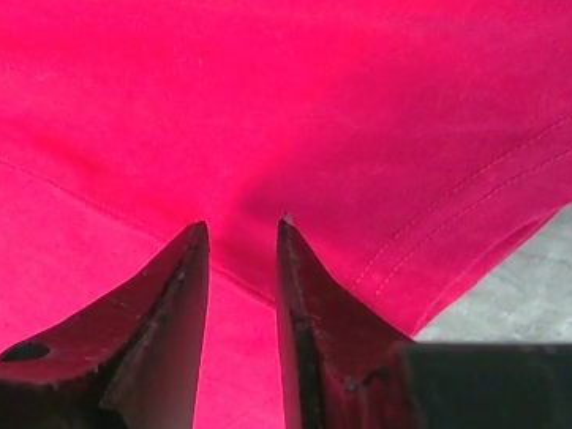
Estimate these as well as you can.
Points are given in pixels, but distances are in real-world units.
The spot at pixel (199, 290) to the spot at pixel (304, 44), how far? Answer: approximately 62 mm
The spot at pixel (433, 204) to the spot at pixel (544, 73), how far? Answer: approximately 44 mm
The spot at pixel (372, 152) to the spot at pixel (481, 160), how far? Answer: approximately 27 mm
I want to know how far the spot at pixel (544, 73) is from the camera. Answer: approximately 137 mm
